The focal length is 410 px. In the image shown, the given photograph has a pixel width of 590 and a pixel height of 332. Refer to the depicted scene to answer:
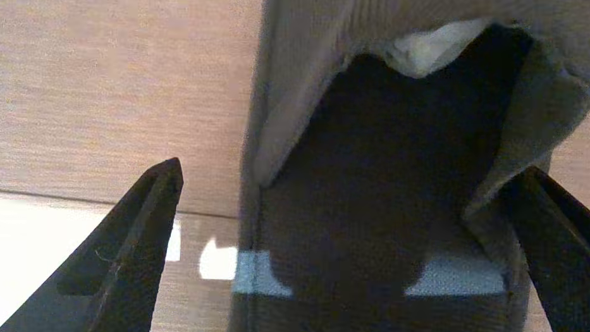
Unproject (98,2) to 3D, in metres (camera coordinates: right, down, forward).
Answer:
(-0.082, -0.069, 0.178)

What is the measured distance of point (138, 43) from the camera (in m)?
0.173

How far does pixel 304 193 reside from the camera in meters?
0.109

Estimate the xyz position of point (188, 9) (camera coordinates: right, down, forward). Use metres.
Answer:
(-0.045, -0.066, 0.176)

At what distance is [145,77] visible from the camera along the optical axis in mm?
169

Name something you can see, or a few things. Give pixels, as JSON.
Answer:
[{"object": "floor", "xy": [31, 83]}]

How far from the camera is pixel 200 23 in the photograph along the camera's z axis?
0.174 metres

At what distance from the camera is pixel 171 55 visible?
0.171m

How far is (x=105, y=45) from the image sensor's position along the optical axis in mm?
172

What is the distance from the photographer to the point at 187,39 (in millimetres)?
173

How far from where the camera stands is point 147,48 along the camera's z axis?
172 mm
